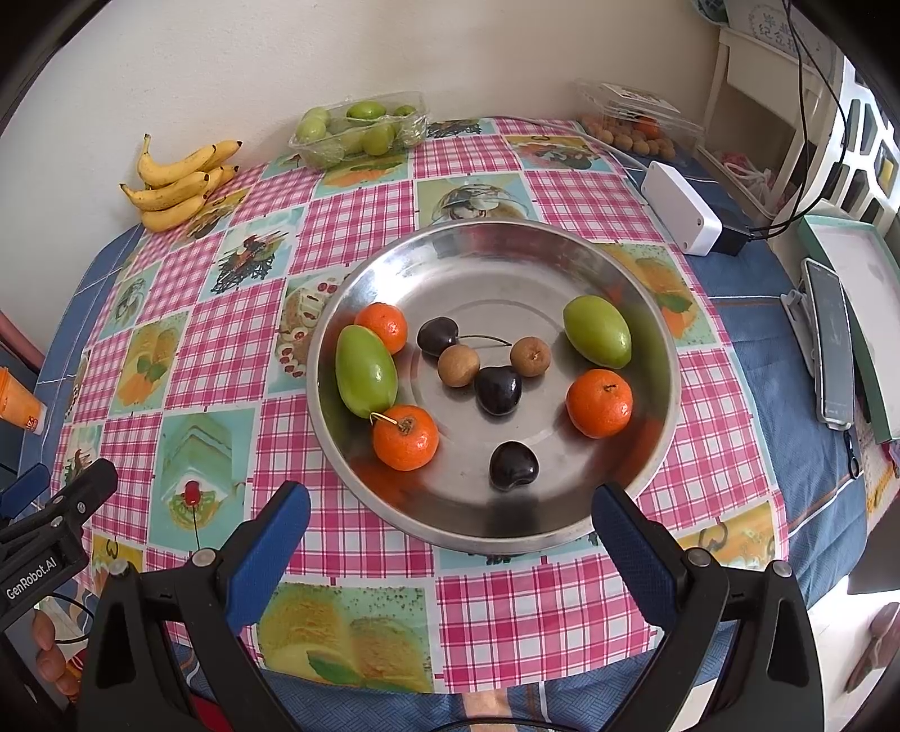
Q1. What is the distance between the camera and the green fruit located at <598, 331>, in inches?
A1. Roughly 8.0 inches.

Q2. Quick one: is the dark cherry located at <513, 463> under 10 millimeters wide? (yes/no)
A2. No.

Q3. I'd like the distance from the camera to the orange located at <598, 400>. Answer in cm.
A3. Roughly 18.1 centimeters from the viewpoint.

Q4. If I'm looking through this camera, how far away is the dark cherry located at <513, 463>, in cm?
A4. Estimated at 18.4 centimeters.

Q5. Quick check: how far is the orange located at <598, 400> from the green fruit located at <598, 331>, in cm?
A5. My estimate is 4.9 centimeters.

